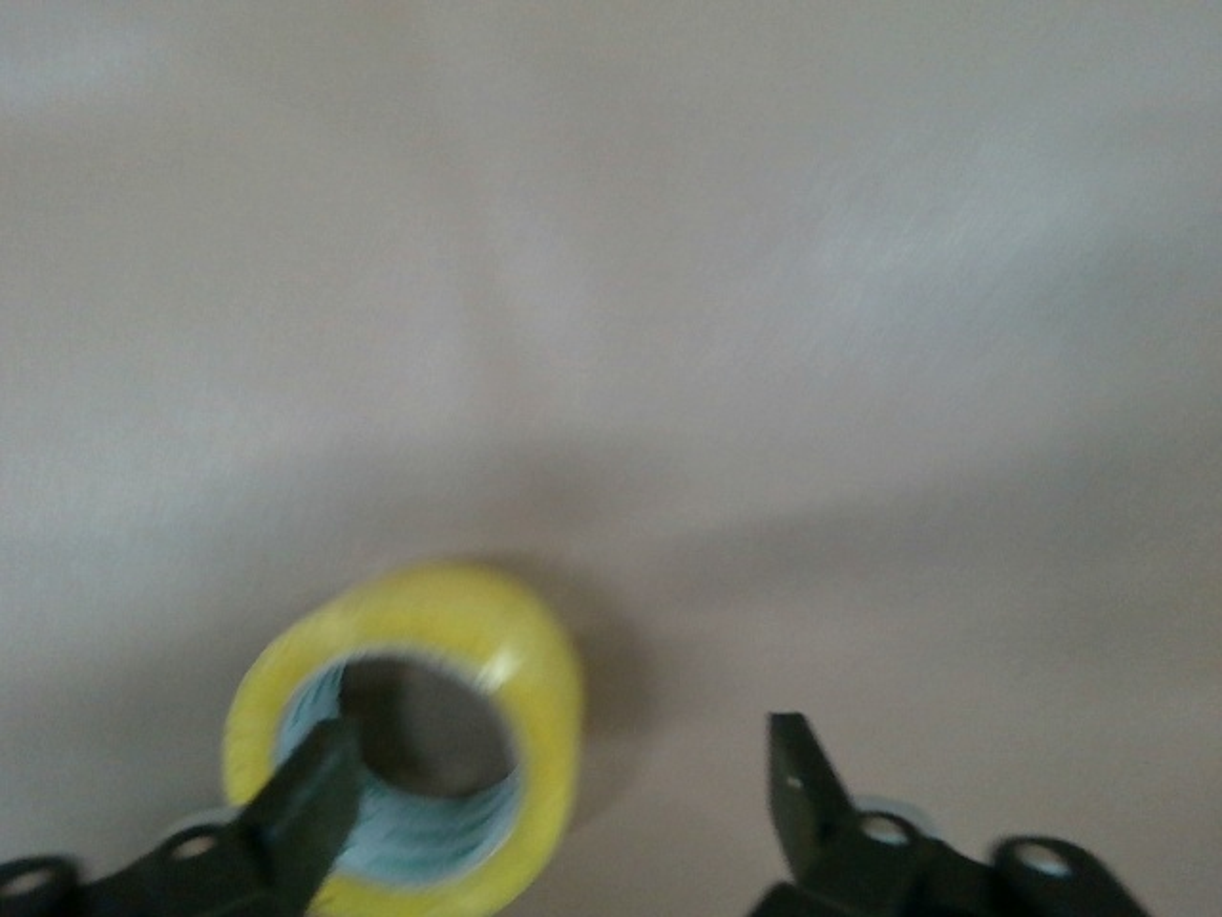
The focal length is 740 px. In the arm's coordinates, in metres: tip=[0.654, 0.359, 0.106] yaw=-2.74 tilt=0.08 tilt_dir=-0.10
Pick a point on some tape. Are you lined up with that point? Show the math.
Tape: at (506, 660)
Spot straight below the gripper: (601, 609)
Offset right in the picture ≈ -0.024 m
Offset up in the picture ≈ -0.003 m
Picture right, in the arm's axes = (cos(yaw), sin(yaw)) = (cos(-2.74), sin(-2.74)) = (-0.920, -0.391)
Picture up, in the arm's axes = (-sin(yaw), cos(yaw)) = (0.391, -0.920)
Move = offset right × picture right + offset up × picture up = -0.024 × (-0.920, -0.391) + (-0.003) × (0.391, -0.920) = (0.021, 0.012) m
Goal = tip + move = (0.654, 0.359) + (0.021, 0.012) = (0.675, 0.371) m
Distance to move = √(0.021² + 0.012²) = 0.024 m
Lined up (within 0.02 m)? 0.024 ≥ 0.02, so no
